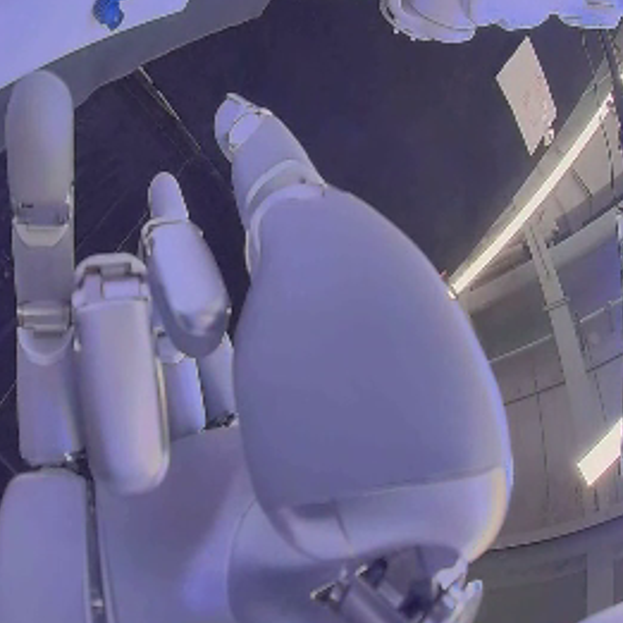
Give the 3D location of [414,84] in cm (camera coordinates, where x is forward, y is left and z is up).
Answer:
(89.5, -34.8, 56.0)

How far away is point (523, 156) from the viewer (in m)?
1.05

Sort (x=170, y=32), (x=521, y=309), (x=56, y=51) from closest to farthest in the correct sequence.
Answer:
(x=56, y=51), (x=170, y=32), (x=521, y=309)

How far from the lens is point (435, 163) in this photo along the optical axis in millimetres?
1030

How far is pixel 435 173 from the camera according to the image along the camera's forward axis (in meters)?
1.05

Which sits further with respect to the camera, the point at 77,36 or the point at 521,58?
the point at 521,58

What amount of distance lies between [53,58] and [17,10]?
7.2 centimetres

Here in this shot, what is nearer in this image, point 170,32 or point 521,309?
point 170,32

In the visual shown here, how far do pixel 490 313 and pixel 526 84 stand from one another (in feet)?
6.96

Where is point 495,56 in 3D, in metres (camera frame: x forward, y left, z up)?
(0.870, -0.667, 0.658)

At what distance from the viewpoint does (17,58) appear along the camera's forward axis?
0.424 feet

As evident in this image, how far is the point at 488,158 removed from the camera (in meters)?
1.04

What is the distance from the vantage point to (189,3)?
0.31 meters

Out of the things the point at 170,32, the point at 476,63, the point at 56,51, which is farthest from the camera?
the point at 476,63

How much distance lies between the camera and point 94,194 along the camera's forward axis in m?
0.64

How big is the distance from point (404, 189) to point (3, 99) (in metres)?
1.10

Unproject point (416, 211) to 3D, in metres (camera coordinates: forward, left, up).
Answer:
(1.106, -0.383, 0.276)

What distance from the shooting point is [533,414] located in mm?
2450

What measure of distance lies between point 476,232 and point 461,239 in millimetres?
67

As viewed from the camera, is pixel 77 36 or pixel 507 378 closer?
pixel 77 36

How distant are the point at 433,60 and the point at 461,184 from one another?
37.6 centimetres

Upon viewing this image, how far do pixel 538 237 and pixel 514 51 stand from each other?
1995 mm

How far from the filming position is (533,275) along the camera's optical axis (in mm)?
2567
